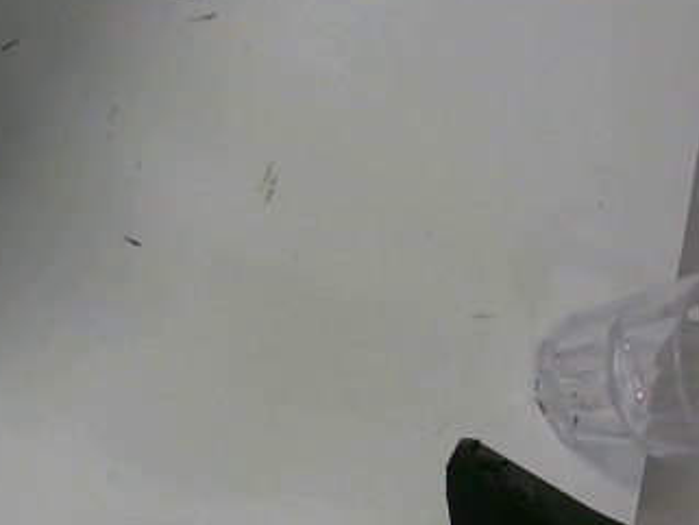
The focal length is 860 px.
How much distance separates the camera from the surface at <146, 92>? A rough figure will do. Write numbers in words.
three hundred forty-four millimetres

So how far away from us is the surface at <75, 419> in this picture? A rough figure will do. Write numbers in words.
three hundred four millimetres

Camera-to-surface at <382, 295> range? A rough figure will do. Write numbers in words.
three hundred seventy-nine millimetres

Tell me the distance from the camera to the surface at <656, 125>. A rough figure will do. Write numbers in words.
four hundred seventy-nine millimetres

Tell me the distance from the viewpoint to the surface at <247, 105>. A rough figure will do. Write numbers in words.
three hundred sixty-five millimetres

